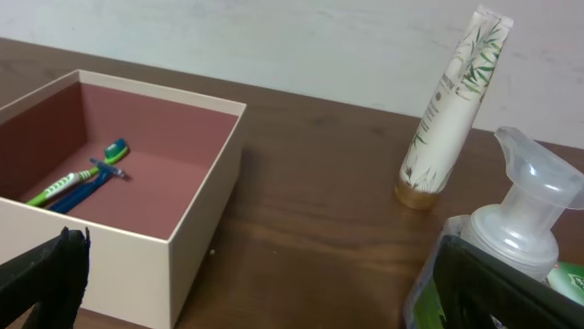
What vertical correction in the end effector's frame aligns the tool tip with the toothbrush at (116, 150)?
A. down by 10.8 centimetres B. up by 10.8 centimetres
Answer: A
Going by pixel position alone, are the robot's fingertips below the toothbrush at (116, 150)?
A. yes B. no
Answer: A
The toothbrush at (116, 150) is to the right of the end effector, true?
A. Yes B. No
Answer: B
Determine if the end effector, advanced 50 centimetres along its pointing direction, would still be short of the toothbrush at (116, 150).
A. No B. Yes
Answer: A
